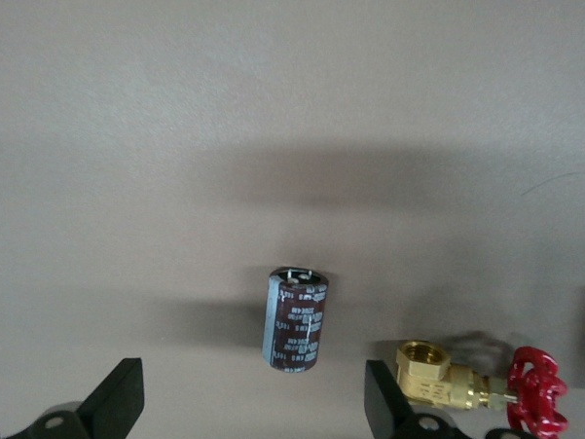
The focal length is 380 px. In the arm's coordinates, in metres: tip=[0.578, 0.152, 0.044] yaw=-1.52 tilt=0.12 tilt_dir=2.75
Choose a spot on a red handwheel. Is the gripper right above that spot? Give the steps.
Red handwheel: at (539, 397)
Spot straight below the gripper: (260, 346)
Error right in the picture ≈ 0.129 m
Error up in the picture ≈ -0.013 m
Picture right, in the arm's axes = (cos(yaw), sin(yaw)) = (cos(-1.52), sin(-1.52)) = (0.051, -0.999)
Picture up, in the arm's axes = (-sin(yaw), cos(yaw)) = (0.999, 0.051)
Move = error right × picture right + error up × picture up = 0.129 × (0.051, -0.999) + (-0.013) × (0.999, 0.051) = (-0.006, -0.130) m
Goal = tip + move = (0.578, 0.152) + (-0.006, -0.130) = (0.572, 0.022) m
Distance to move = √((-0.006)² + (-0.130)²) = 0.130 m
Lined up (within 0.02 m)? 0.130 ≥ 0.02, so no
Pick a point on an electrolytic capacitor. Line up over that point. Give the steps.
Electrolytic capacitor: at (296, 319)
Spot straight below the gripper: (260, 346)
Error right in the picture ≈ 0.019 m
Error up in the picture ≈ 0.018 m
Picture right, in the arm's axes = (cos(yaw), sin(yaw)) = (cos(-1.52), sin(-1.52)) = (0.051, -0.999)
Picture up, in the arm's axes = (-sin(yaw), cos(yaw)) = (0.999, 0.051)
Move = error right × picture right + error up × picture up = 0.019 × (0.051, -0.999) + 0.018 × (0.999, 0.051) = (0.019, -0.018) m
Goal = tip + move = (0.578, 0.152) + (0.019, -0.018) = (0.597, 0.134) m
Distance to move = √(0.019² + (-0.018)²) = 0.026 m
Lined up to begin with (within 0.02 m)? 0.026 ≥ 0.02, so no
